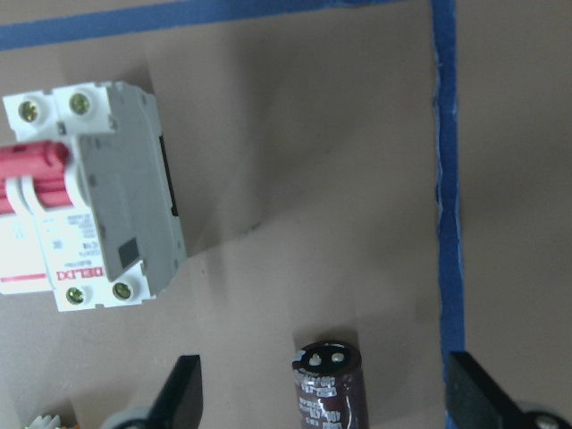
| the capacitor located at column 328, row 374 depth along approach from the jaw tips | 0.008 metres |
